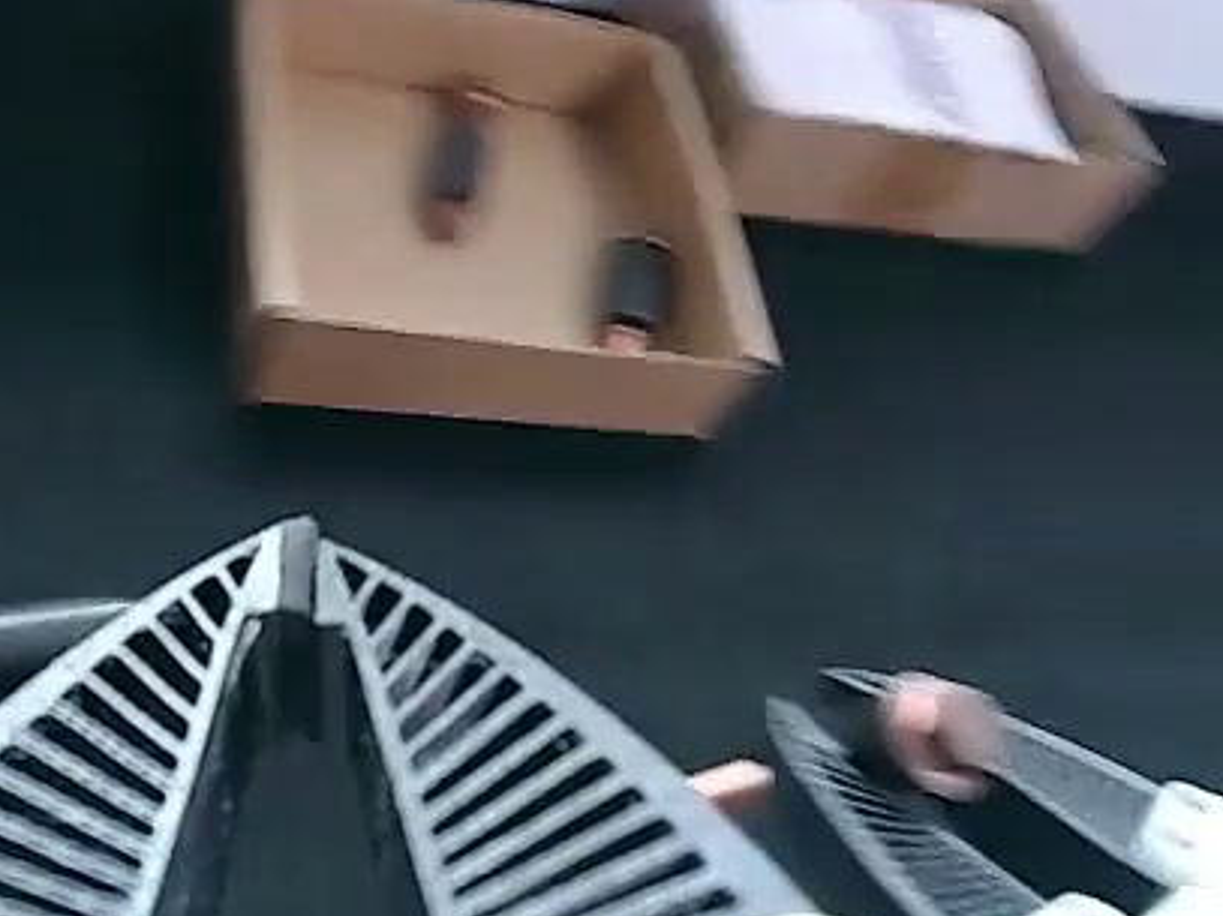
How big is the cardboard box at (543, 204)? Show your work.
True span ≈ 17.5 cm
Edge pixels: (237, 180), (738, 220)
Apparent span = √((738 - 237)² + (220 - 180)²) = 503 px
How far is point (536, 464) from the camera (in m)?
0.418
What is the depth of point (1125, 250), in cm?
65.0
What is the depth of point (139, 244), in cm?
41.8
